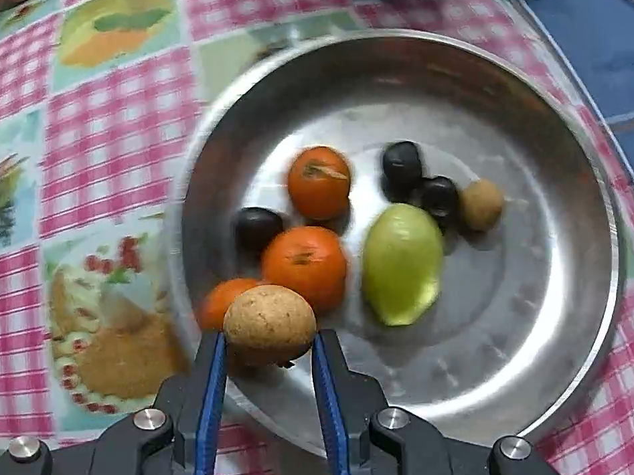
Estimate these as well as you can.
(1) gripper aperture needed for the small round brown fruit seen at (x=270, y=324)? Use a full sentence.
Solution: To fit around the small round brown fruit seen at (x=270, y=324), the fingers should spread 27 millimetres.
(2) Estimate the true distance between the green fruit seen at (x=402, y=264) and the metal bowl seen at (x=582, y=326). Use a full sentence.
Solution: The vector from the green fruit seen at (x=402, y=264) to the metal bowl has a length of 101 millimetres.
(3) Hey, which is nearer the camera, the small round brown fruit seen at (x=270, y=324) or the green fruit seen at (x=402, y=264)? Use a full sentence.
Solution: Between the small round brown fruit seen at (x=270, y=324) and the green fruit seen at (x=402, y=264), the lens is nearest to the small round brown fruit.
